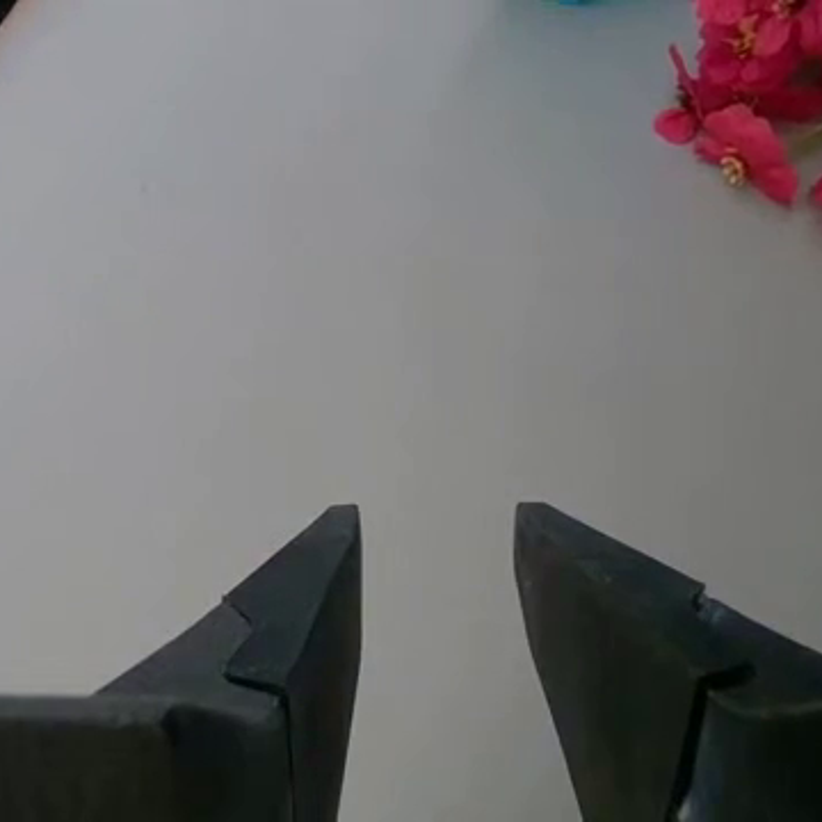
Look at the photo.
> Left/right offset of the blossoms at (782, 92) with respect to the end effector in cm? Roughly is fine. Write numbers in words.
Twelve centimetres right
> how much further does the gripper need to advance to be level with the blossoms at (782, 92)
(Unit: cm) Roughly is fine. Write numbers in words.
Sixteen centimetres
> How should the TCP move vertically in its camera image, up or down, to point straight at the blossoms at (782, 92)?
Up
